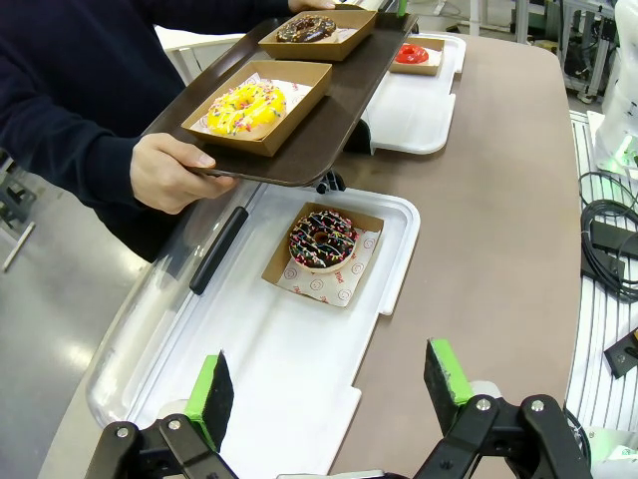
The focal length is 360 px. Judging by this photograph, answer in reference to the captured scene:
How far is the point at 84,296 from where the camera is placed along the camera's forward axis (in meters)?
1.763

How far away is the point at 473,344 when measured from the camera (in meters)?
0.414

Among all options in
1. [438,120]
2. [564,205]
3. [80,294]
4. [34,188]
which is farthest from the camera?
[34,188]

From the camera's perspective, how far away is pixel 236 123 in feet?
1.194

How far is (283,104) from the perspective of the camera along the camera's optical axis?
14.94 inches

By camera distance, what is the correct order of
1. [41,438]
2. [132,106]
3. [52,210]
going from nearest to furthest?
[132,106] < [41,438] < [52,210]

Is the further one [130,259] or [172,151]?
[130,259]

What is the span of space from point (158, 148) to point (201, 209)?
3.41 inches

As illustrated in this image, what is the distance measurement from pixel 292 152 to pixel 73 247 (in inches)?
90.60

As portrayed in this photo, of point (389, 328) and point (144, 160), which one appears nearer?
point (144, 160)

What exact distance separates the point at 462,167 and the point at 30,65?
28.43 inches

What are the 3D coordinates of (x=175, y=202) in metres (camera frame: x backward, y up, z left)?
(-0.358, 0.045, 0.150)

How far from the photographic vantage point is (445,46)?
2.525ft

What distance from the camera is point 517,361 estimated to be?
388 millimetres

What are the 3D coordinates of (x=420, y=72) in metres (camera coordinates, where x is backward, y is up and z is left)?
(-0.717, 0.381, -0.225)

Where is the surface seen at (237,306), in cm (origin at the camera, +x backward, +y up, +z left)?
(-50.4, -8.9, 11.6)

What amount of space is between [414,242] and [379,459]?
284mm

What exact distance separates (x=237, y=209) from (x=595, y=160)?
2.763 feet

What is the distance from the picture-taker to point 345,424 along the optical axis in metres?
0.375

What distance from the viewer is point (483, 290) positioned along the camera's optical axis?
1.471 feet

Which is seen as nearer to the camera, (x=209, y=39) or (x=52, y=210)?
(x=209, y=39)

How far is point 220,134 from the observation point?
359 millimetres

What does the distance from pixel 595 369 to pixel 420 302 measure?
14.62 inches
